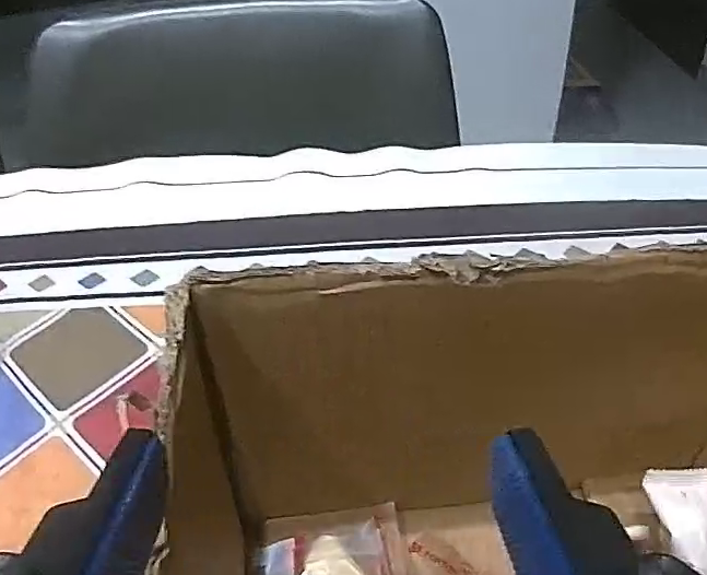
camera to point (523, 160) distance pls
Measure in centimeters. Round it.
Approx. 53 centimeters.
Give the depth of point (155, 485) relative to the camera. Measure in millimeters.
Approx. 111 millimeters.
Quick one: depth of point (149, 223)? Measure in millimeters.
Approx. 464 millimeters.
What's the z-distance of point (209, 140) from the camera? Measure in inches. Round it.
Approx. 21 inches.
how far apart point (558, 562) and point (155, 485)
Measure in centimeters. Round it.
Approx. 7 centimeters.
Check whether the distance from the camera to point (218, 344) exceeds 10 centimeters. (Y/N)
Y.
